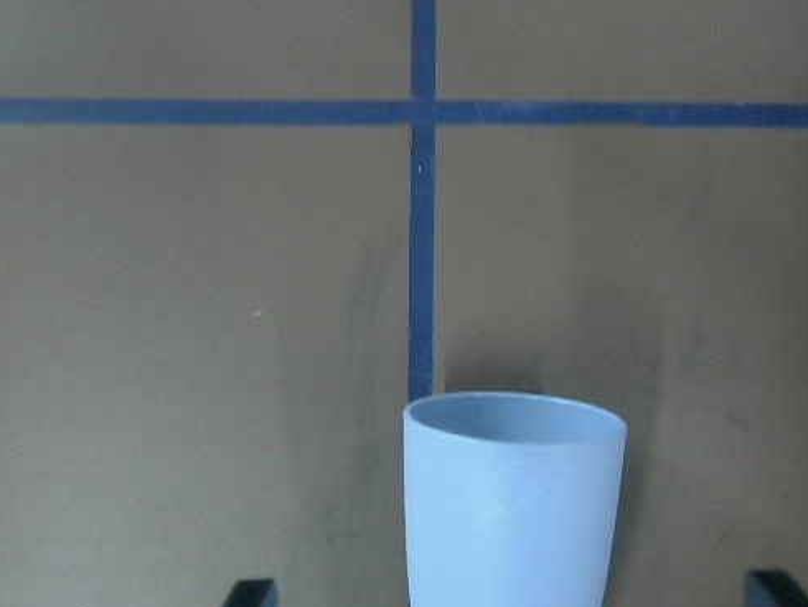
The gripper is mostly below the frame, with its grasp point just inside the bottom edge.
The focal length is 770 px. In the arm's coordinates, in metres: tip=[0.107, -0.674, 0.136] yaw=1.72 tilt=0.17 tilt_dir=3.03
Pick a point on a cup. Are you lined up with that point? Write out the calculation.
Cup: pixel (512, 569)
Where the gripper would land: (478, 516)
Gap right in the image ~ 0.010 m
Gap up in the image ~ -0.018 m
Image right, in the arm's axes = (cos(yaw), sin(yaw)) = (cos(1.72), sin(1.72)) = (-0.149, 0.989)
Image up, in the arm's axes = (-sin(yaw), cos(yaw)) = (-0.989, -0.149)
Move = gap right * image right + gap up * image up = 0.010 * (-0.149, 0.989) + (-0.018) * (-0.989, -0.149) = (0.016, 0.013) m
Goal = tip + move = (0.107, -0.674) + (0.016, 0.013) = (0.123, -0.661) m
Distance to move = sqrt(0.016**2 + 0.013**2) = 0.021 m
Lined up (within 0.02 m)? 0.021 >= 0.02, so no
